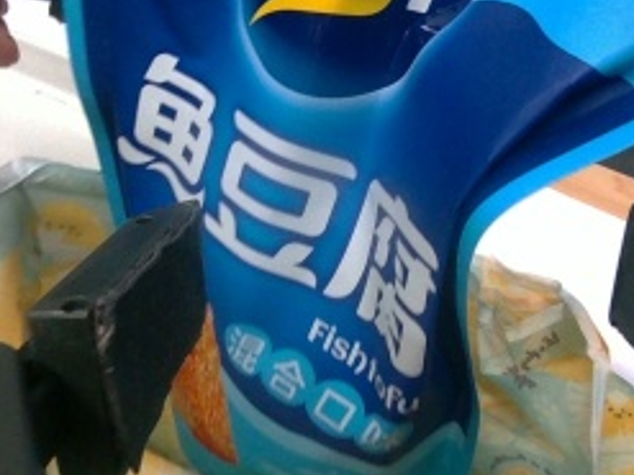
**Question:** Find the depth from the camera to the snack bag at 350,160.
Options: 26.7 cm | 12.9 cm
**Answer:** 12.9 cm

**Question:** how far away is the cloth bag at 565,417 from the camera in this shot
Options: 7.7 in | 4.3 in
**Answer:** 7.7 in

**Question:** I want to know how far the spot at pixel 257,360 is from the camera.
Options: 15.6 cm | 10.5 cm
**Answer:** 15.6 cm

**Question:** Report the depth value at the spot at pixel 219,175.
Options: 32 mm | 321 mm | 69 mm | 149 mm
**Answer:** 149 mm

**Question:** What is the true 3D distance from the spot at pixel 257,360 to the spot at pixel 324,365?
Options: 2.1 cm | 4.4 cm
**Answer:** 2.1 cm

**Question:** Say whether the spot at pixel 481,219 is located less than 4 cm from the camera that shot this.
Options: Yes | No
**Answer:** No

